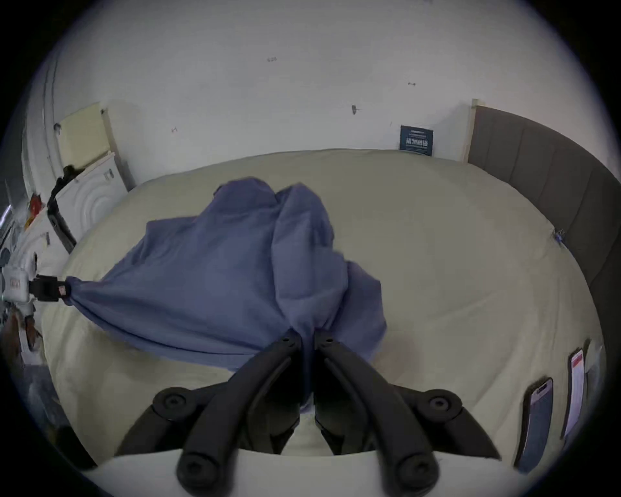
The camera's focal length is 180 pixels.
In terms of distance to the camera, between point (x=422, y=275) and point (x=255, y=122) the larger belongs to point (x=255, y=122).
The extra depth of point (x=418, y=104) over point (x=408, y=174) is 12 centimeters.
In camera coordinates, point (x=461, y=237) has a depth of 24 centimeters.
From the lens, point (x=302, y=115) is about 69 centimeters away.
